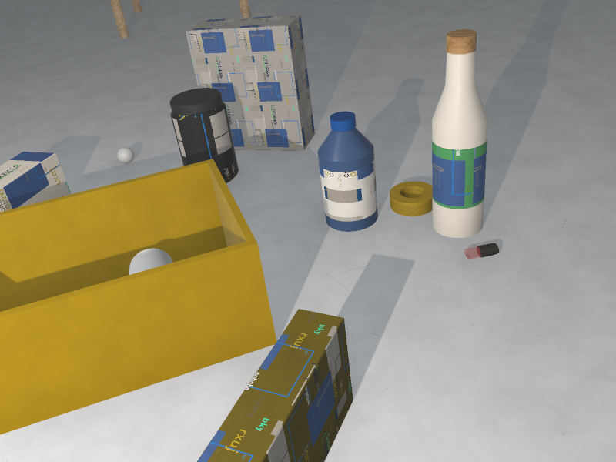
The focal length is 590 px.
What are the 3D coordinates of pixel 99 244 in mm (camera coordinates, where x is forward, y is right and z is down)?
(679, -240, 16)

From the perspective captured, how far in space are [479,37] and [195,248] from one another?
3.190 feet

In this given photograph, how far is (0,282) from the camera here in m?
0.662

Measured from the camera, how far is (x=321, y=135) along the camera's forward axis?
100.3 centimetres

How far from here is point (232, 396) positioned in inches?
20.95

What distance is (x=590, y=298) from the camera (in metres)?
0.585

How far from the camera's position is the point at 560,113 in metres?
0.965

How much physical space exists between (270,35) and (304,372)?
1.964 feet

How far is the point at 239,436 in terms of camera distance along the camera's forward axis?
376 mm

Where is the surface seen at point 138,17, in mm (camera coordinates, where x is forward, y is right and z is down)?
(2064, -592, -748)

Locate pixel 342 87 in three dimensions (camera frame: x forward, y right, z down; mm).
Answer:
(1198, 70, -292)

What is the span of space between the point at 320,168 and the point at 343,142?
47 mm

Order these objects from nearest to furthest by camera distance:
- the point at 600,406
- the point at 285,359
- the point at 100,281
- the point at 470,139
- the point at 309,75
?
the point at 285,359 < the point at 600,406 < the point at 470,139 < the point at 100,281 < the point at 309,75

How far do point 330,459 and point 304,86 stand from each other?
24.85 inches

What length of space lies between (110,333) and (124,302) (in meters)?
0.034

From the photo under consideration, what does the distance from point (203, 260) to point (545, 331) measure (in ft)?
1.063

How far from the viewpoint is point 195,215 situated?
2.304 ft

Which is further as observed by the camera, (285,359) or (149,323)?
(149,323)

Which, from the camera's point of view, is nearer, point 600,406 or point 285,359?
point 285,359

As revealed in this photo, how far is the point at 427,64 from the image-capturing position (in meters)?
1.258

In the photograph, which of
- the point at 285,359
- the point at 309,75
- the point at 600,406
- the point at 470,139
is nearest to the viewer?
the point at 285,359

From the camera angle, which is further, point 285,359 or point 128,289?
point 128,289

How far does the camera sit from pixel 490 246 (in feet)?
2.163
